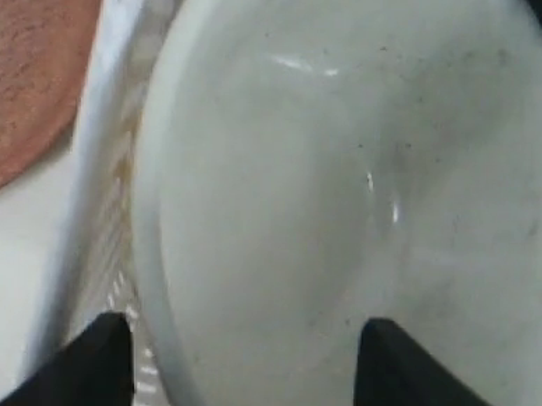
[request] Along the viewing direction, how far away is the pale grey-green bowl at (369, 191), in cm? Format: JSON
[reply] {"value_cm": 19.8}
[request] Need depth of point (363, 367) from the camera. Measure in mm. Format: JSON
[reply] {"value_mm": 113}
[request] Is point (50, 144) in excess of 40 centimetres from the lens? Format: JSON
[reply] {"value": false}
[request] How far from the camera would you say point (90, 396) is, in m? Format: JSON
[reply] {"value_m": 0.088}
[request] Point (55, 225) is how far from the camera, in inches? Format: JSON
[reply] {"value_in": 7.7}
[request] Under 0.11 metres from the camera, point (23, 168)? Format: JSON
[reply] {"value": false}
